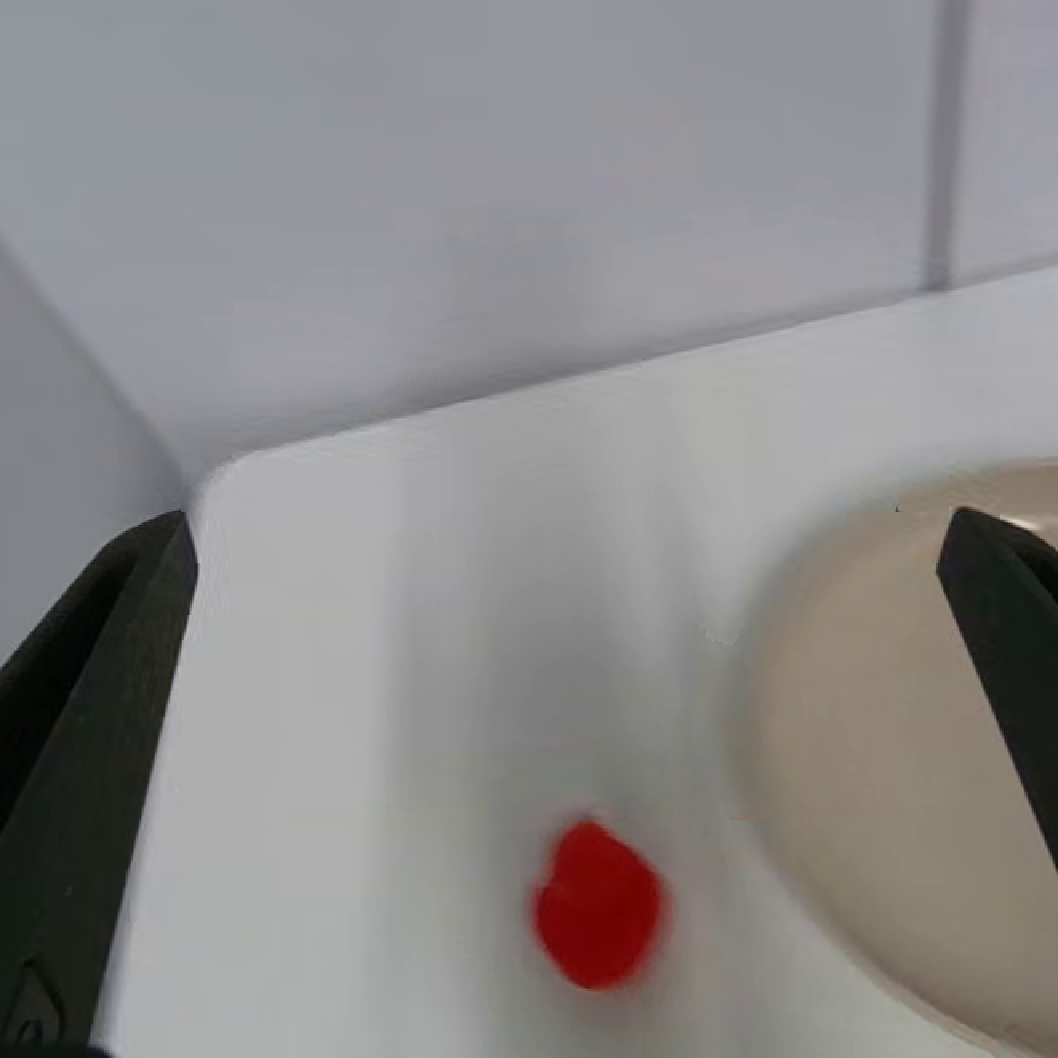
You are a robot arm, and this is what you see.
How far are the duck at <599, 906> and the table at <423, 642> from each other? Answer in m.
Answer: 0.153
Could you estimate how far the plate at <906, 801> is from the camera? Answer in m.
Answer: 0.349
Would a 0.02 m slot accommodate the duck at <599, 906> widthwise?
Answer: no
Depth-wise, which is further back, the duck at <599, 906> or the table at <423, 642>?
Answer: table
